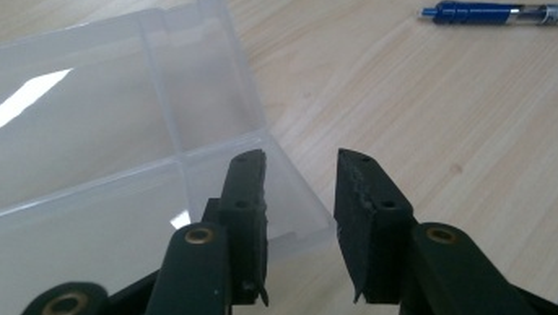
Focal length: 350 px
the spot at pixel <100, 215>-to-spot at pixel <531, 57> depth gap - 5 cm
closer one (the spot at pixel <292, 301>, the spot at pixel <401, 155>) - The spot at pixel <292, 301>
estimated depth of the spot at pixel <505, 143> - 19 cm
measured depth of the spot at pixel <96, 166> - 17 cm
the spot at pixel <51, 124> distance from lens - 18 cm
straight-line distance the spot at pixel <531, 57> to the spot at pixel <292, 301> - 20 cm
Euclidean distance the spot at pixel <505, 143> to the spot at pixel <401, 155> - 6 cm
